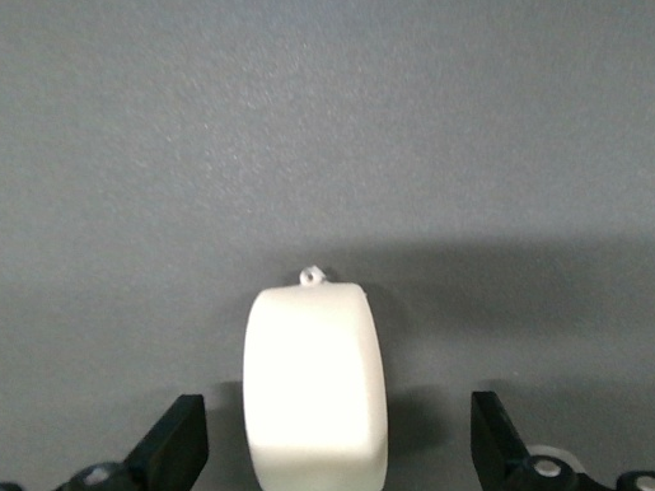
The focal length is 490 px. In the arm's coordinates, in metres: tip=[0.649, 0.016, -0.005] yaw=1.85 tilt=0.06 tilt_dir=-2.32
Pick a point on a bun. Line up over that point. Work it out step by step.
Bun: at (314, 388)
Spot straight below the gripper: (340, 428)
Error right in the image ≈ -0.002 m
Error up in the image ≈ 0.027 m
Image right, in the arm's axes = (cos(yaw), sin(yaw)) = (cos(1.85), sin(1.85)) = (-0.276, 0.961)
Image up, in the arm's axes = (-sin(yaw), cos(yaw)) = (-0.961, -0.276)
Move = error right × image right + error up × image up = -0.002 × (-0.276, 0.961) + 0.027 × (-0.961, -0.276) = (-0.025, -0.009) m
Goal = tip + move = (0.649, 0.016) + (-0.025, -0.009) = (0.624, 0.007) m
Length of the move = √((-0.025)² + (-0.009)²) = 0.027 m
Lined up already (within 0.02 m)? 0.027 ≥ 0.02, so no
